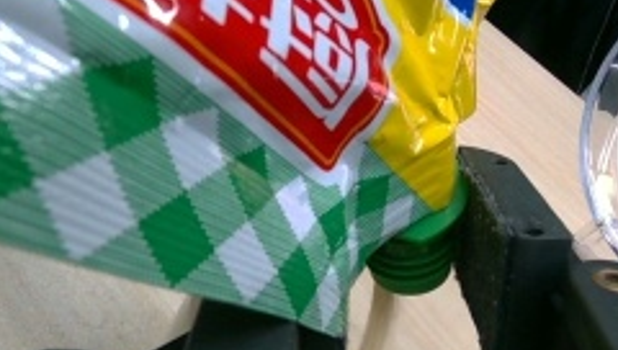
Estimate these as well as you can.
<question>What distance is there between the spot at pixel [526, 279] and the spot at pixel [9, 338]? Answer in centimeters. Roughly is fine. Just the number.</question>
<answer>15</answer>
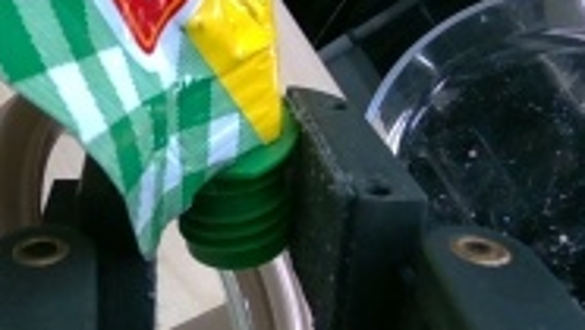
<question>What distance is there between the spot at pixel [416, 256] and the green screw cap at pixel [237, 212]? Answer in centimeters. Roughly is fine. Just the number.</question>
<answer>2</answer>
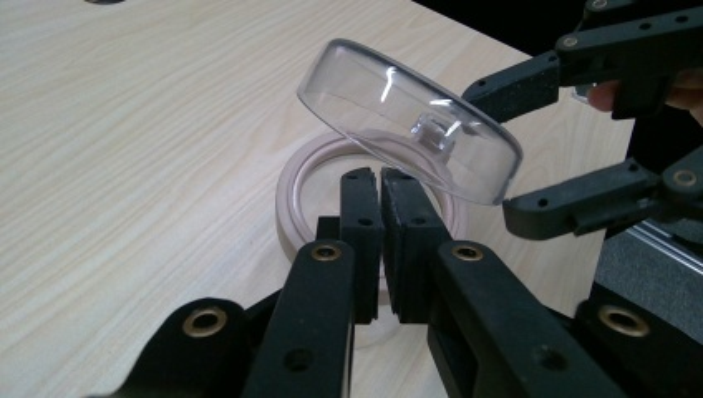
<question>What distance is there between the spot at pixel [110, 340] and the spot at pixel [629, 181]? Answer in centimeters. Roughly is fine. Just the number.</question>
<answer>24</answer>
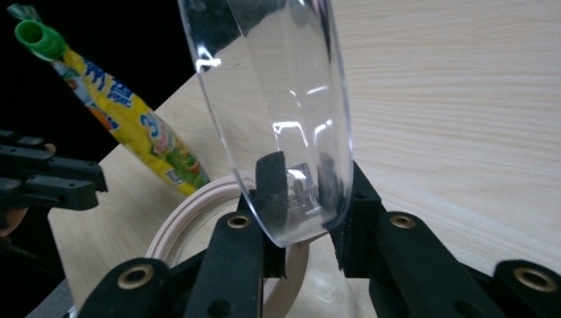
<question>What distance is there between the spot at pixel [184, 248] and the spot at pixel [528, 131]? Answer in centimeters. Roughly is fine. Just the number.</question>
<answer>23</answer>
